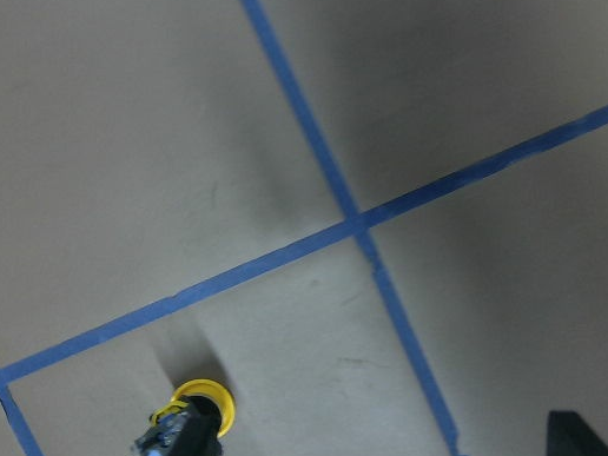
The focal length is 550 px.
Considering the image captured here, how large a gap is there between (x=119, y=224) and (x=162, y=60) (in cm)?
9.3

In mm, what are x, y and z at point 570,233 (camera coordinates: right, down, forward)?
(152, 3, 302)

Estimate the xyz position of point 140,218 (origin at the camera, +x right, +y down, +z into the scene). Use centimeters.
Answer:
(-9.0, -0.5, 30.9)

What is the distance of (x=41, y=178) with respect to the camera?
308 mm

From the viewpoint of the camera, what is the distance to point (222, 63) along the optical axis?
0.977 ft

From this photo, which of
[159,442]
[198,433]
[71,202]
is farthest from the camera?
[71,202]

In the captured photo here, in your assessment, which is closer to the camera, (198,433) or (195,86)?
(198,433)

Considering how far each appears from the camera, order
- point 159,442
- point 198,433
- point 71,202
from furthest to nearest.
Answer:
1. point 71,202
2. point 159,442
3. point 198,433

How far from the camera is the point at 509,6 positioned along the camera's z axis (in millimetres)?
290

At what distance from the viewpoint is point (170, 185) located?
1.005ft

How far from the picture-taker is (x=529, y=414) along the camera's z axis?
0.315 metres

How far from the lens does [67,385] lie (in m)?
0.321

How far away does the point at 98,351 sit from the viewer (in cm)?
31.8

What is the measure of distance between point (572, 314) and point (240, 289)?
0.192m

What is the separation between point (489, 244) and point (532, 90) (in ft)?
0.291

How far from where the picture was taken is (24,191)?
12.19 inches

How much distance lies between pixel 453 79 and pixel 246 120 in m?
0.115

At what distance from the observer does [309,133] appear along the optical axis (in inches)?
11.84

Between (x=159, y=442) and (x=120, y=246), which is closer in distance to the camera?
(x=159, y=442)

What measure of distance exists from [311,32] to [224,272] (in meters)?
0.141

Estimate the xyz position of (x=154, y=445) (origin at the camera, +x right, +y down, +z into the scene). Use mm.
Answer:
(-76, 112, 284)

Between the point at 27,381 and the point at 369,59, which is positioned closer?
the point at 369,59

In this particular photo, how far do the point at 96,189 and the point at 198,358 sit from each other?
111mm
